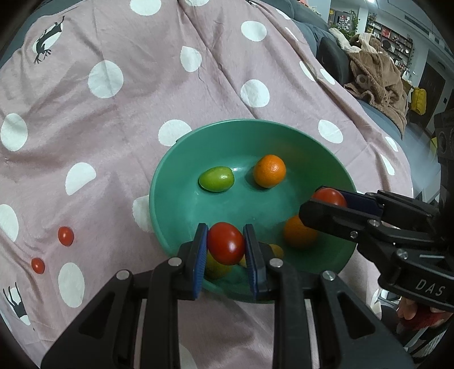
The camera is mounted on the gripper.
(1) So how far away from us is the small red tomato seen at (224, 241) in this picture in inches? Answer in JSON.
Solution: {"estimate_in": 4.0}
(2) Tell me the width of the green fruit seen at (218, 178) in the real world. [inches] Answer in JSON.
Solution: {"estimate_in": 1.8}
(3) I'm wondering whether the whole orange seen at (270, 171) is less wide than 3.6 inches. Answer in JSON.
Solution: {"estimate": true}
